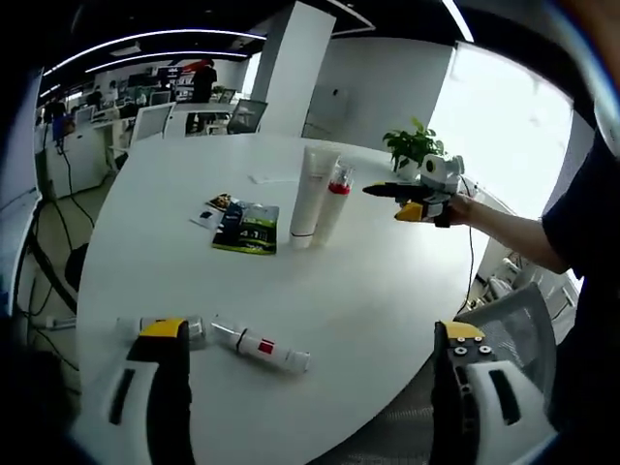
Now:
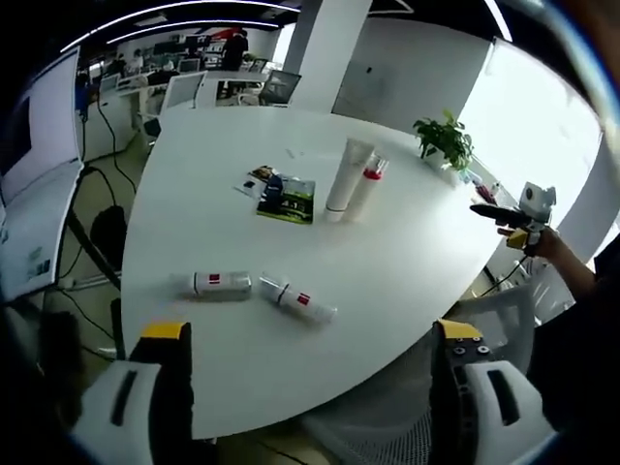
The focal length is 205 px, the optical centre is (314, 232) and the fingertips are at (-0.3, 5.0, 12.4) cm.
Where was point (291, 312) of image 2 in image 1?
[255, 360]
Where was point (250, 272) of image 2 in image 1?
[201, 316]
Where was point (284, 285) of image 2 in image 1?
[241, 330]
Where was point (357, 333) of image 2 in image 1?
[341, 378]
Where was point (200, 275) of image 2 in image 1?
[146, 320]
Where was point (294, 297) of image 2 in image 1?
[255, 345]
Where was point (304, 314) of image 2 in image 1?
[271, 363]
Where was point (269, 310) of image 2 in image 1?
[230, 359]
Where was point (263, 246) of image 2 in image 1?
[219, 284]
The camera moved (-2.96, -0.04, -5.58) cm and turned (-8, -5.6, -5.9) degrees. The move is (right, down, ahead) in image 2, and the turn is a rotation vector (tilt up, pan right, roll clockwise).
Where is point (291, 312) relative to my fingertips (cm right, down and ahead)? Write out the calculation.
Same point in image 1: (255, 360)
Lens distortion: too large to triangulate
Depth by eye ≈ 28.4 cm
Right of the camera ≈ -3.4 cm
Down from the camera ≈ 11.8 cm
Offset = (right, down, depth) − fingertips = (-3.4, 11.8, 28.4) − (-0.3, 5.0, 12.4) = (-3.1, 6.8, 16.0) cm
Between the fingers? no
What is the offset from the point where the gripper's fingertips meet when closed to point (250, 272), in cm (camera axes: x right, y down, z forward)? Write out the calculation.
Same point in image 1: (201, 316)
Lens distortion: too large to triangulate
Depth by eye ≈ 30.9 cm
Right of the camera ≈ -10.1 cm
Down from the camera ≈ 6.4 cm
Offset = (right, down, depth) − fingertips = (-10.1, 6.4, 30.9) − (-0.3, 5.0, 12.4) = (-9.8, 1.4, 18.5) cm
Between the fingers? no
